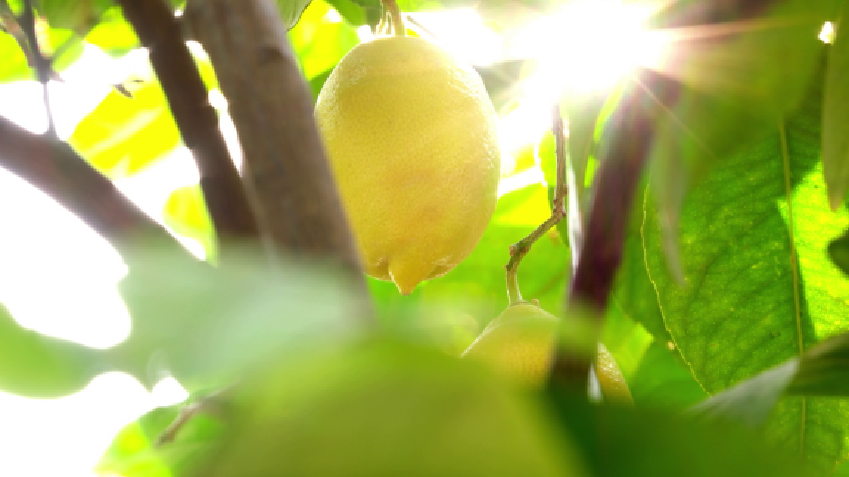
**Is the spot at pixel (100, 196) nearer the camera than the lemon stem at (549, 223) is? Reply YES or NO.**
YES

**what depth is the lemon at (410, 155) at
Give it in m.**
0.364 m

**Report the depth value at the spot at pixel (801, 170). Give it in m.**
0.386 m

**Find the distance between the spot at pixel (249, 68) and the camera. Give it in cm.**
19.3 cm

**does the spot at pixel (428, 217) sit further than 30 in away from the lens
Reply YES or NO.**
NO

